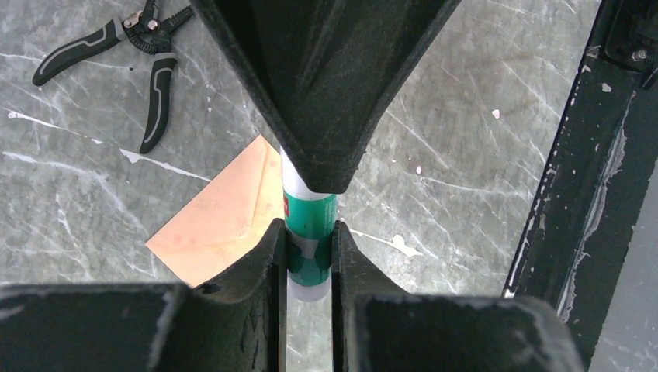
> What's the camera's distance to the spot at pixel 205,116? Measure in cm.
Approx. 34.4 centimetres.
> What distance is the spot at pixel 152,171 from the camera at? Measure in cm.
Approx. 34.1 centimetres.
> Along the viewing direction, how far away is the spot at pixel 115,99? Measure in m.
Approx. 0.338 metres.
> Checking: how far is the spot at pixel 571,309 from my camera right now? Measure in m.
Approx. 0.366 metres.
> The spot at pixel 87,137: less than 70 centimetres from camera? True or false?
True.
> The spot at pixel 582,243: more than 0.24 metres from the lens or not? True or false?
True.
